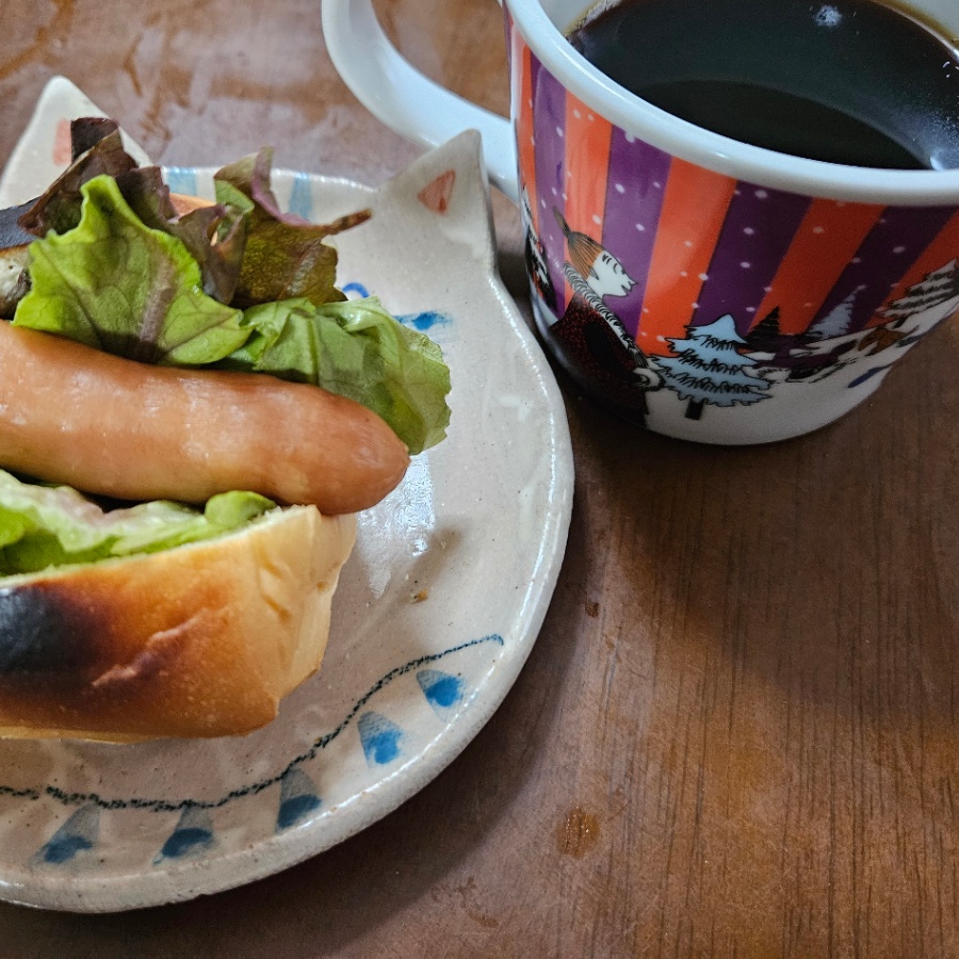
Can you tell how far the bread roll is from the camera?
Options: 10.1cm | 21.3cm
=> 21.3cm
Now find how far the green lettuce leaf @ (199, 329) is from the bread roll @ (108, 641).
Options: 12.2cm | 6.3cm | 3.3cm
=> 6.3cm
